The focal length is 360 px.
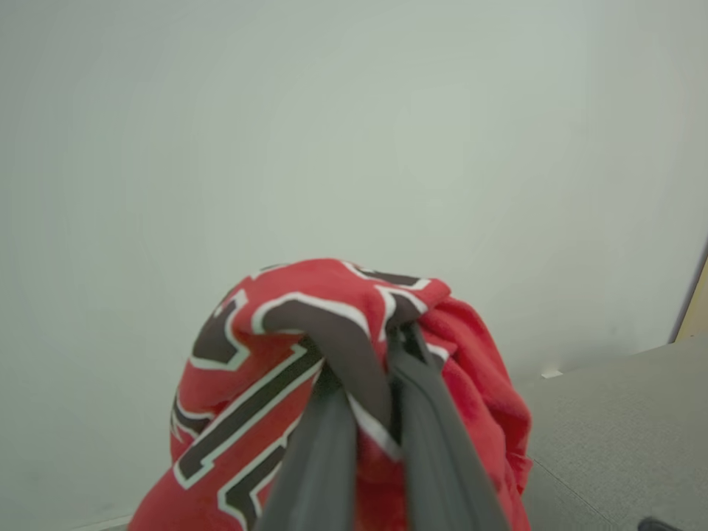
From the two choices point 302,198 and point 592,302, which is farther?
point 592,302

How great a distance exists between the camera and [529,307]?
0.92 meters

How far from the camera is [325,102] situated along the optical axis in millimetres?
558

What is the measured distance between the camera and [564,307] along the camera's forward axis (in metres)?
0.99

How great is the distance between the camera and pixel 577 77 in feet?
2.53

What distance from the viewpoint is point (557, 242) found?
2.940ft

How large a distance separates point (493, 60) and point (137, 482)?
38.35 inches

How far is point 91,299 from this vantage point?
1.610ft

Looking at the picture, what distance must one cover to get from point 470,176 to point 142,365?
2.193 feet

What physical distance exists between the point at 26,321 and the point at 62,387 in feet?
0.35

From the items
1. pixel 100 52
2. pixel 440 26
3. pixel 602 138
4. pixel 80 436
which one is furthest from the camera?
pixel 602 138

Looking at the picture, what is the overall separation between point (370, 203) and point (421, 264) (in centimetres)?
17.3

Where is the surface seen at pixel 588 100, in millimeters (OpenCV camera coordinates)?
(543, -382, 806)

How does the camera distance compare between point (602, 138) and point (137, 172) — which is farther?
point (602, 138)

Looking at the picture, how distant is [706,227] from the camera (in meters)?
1.29

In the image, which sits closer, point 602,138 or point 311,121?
point 311,121

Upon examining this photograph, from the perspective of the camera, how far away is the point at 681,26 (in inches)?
34.95

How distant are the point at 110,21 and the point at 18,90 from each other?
13.0 cm

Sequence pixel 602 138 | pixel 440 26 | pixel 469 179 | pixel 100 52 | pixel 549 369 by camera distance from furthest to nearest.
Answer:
pixel 549 369 → pixel 602 138 → pixel 469 179 → pixel 440 26 → pixel 100 52

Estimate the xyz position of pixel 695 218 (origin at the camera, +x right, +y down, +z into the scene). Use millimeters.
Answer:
(1241, -174, 1219)

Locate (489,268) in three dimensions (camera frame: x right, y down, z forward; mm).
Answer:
(312, 8, 814)

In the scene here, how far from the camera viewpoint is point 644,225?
3.488ft

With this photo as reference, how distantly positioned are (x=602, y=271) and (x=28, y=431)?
133.6 centimetres
